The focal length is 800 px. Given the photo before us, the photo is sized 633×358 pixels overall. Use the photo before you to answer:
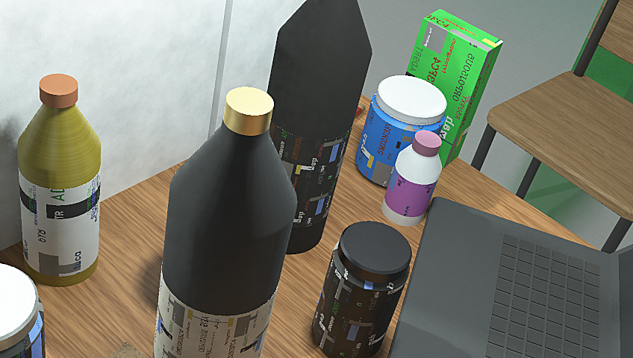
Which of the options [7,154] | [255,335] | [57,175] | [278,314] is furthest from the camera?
[278,314]

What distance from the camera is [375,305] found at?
0.694 m

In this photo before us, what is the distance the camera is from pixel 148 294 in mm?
766

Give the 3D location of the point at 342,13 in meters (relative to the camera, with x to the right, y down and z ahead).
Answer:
(0.022, -0.142, 0.685)

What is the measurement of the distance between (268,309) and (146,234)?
0.889 feet

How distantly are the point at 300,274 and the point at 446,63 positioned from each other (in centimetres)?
31.0

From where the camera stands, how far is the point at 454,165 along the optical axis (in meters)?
1.019

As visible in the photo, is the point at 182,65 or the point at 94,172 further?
the point at 182,65

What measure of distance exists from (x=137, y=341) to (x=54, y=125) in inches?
8.26

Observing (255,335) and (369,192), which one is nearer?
(255,335)

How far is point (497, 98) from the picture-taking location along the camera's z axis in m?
2.865

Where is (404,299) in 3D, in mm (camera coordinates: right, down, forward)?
(89, 123, 813)

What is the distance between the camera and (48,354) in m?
0.695

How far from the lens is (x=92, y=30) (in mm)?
704

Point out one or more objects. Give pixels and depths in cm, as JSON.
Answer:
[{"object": "box", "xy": [454, 71], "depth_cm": 93.6}, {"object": "bottle", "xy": [60, 188], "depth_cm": 67.3}]

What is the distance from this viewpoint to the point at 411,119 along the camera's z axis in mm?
890

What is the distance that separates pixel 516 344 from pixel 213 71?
427 millimetres

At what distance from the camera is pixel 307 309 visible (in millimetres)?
790
